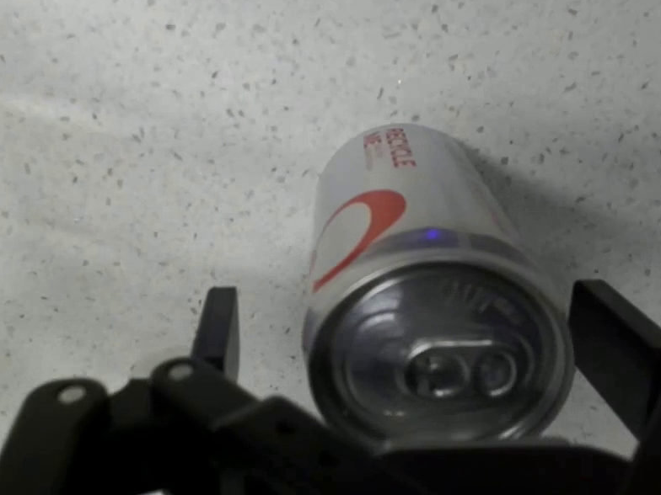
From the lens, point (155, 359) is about 25.0 cm away.
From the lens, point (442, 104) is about 20.6 cm away.
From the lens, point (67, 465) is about 8.9 cm away.
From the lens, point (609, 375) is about 14.6 cm away.
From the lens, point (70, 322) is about 24.4 cm away.
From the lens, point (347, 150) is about 19.9 cm away.
